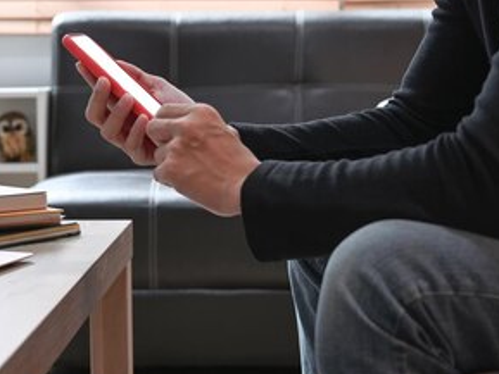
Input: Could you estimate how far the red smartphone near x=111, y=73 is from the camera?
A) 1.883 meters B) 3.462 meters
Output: A)
